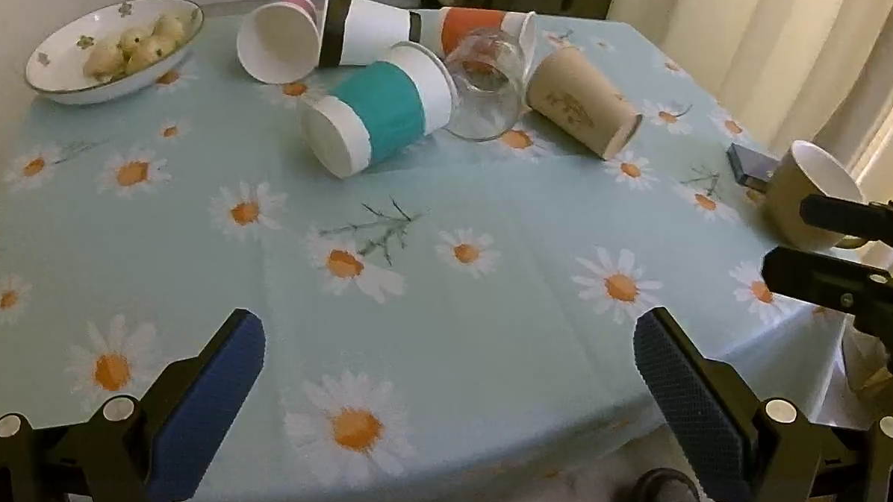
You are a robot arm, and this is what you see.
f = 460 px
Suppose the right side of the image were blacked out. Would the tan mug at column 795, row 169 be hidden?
Yes
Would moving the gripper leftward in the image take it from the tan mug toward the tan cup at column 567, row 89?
Yes
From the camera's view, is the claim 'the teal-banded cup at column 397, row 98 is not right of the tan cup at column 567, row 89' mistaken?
No
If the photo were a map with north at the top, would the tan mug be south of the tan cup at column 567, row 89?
Yes
